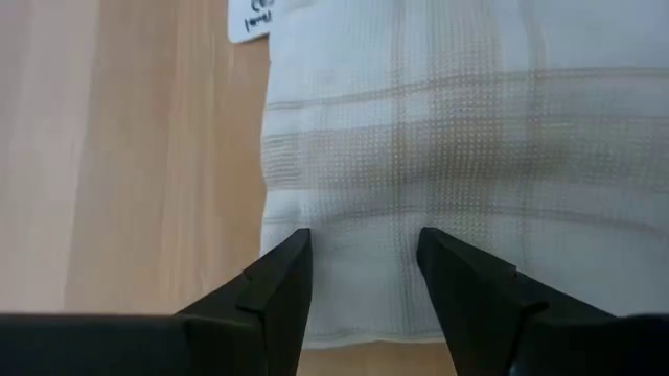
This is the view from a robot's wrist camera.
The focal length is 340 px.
> Looking at this photo directly, which side of the picture is the towel located at [465, 120] on, right or left?
right
> To set a cup down as far from the towel located at [465, 120] as possible, which side of the image should it go on, right or left?
left
